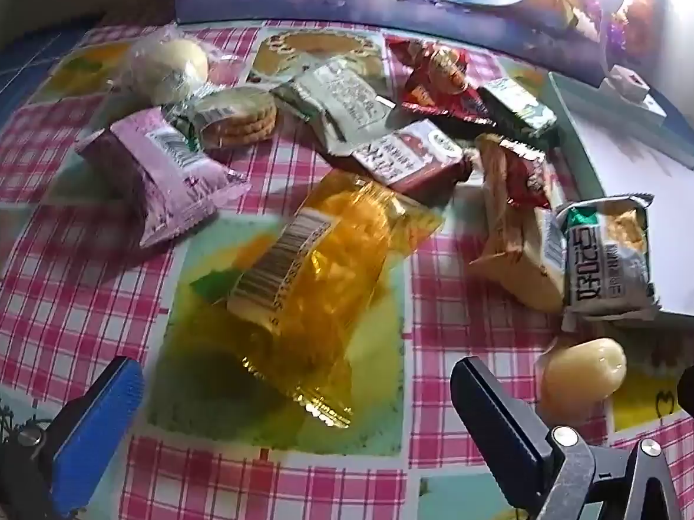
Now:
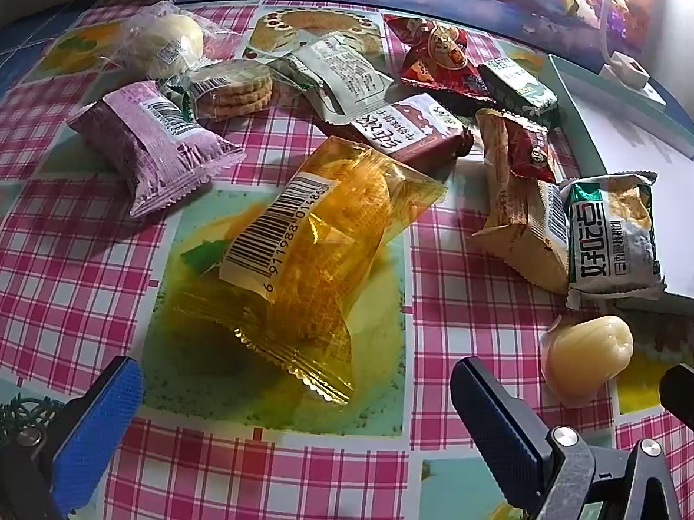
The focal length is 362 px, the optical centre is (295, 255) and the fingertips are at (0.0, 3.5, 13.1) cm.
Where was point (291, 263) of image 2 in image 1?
[295, 297]
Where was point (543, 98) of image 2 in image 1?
[542, 119]
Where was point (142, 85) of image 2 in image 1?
[148, 113]
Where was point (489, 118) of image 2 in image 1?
[488, 145]
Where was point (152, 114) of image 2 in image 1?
[159, 145]
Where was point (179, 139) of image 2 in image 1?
[186, 171]
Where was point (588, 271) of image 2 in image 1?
[583, 295]
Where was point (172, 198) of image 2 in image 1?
[180, 229]
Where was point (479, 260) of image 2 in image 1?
[477, 285]
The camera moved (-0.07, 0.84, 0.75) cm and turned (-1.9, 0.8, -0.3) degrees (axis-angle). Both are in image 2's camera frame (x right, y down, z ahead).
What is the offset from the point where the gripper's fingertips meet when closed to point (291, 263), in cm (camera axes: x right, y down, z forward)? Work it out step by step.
Same point in image 1: (295, 297)
Lens distortion: small
Without the rotation = (295, 297) rotated by (1.9, -0.8, 0.3) degrees = (290, 285)
Parallax in y = 285 - 263 = 22 px
Pixels from centre = 285 - 255 = 30 px
Depth = (focal length × move down - pixels from centre × move ahead) / parallax = (362 × 0.84 - 30 × 0.75) / 22 = (304.08 - 22.5) / 22 = 281.58 / 22 = 12.8 cm
Right of the camera = (x - centre x) × depth / focal length = (291 - 295) × 12.8 / 362 = -0.1 cm
Down from the camera = (y - centre y) × depth / focal length = (263 - 255) × 12.8 / 362 = 0.3 cm
From the fingertips = (right, down, depth) - fingertips = (-0.1, 0.3, 12.8) - (0.0, 3.5, 13.1) = (-0.1, -3.2, -0.3) cm
Between the fingers? no
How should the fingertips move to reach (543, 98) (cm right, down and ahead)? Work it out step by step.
Same point in image 1: (542, 119)
Lens distortion: too large to triangulate
Estimated depth ≈ 20.2 cm
Right of the camera ≈ 18.2 cm
Down from the camera ≈ -11.5 cm
From the fingertips = (right, down, depth) - fingertips = (18.2, -11.5, 20.2) - (0.0, 3.5, 13.1) = (18.2, -15.0, 7.1) cm
Between the fingers? no
